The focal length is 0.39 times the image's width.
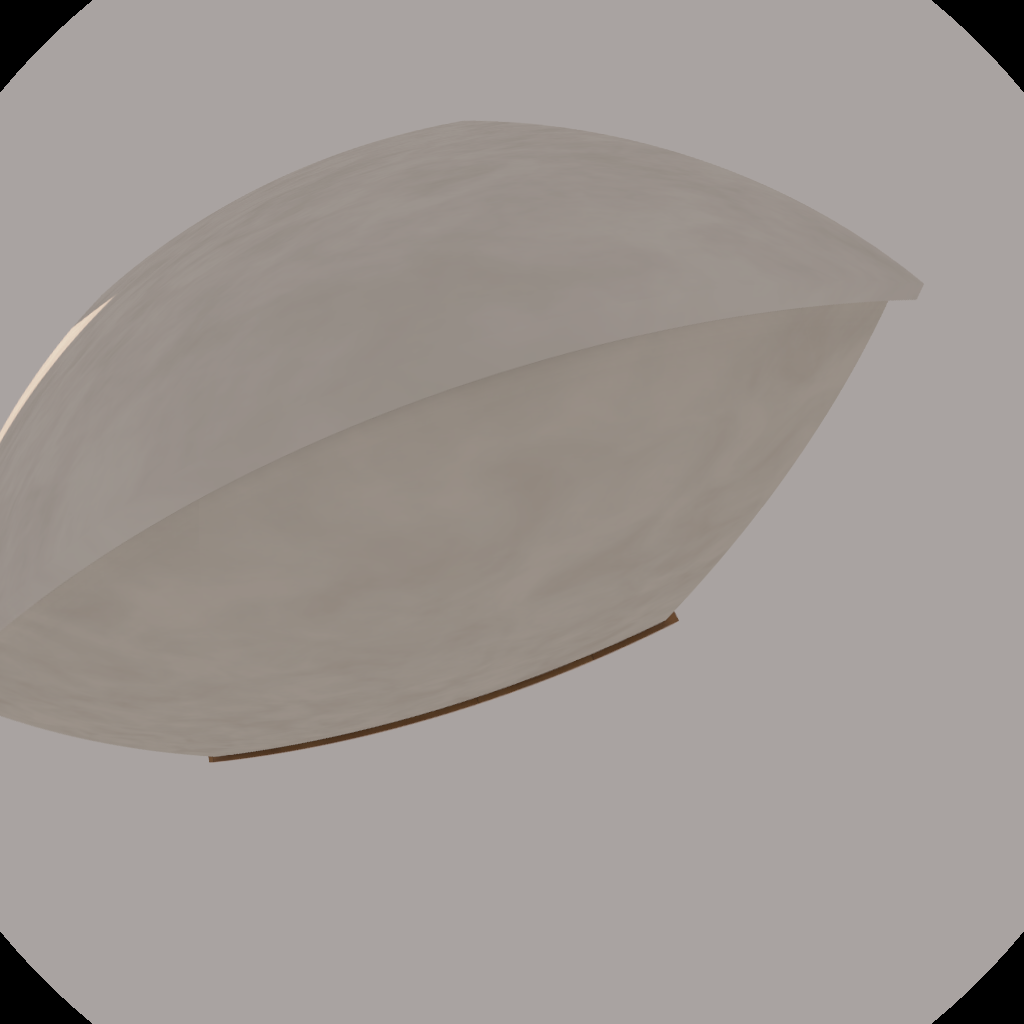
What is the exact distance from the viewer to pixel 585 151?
0.92 m

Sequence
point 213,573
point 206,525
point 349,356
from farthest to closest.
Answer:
point 213,573 → point 206,525 → point 349,356

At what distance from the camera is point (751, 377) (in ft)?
2.10

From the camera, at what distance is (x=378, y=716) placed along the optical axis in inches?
87.94

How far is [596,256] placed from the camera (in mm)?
436

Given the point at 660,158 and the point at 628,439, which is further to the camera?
the point at 660,158

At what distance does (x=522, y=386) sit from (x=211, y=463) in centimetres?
38.5

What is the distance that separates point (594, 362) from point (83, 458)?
87.6 cm

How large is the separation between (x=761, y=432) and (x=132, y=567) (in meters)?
1.35

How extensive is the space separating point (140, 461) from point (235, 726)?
1.98m

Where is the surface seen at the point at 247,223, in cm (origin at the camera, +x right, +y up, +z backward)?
(-110.7, 120.8, -109.7)

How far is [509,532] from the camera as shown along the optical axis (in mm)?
800

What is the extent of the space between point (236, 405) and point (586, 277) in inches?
16.86

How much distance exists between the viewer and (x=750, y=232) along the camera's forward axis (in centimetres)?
49.1

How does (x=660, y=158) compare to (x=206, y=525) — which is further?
(x=660, y=158)

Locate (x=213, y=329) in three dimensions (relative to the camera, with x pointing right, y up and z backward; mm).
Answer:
(-517, 316, -505)

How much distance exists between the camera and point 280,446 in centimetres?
36.8

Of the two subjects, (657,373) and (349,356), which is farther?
(657,373)

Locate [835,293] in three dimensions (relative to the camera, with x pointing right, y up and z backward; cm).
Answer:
(52.9, 35.7, -43.0)

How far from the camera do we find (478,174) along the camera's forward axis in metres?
0.79

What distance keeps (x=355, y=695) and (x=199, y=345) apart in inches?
61.19

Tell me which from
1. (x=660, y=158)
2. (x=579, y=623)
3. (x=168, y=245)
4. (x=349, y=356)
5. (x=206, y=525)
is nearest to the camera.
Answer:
(x=349, y=356)

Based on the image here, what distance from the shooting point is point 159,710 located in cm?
106.6
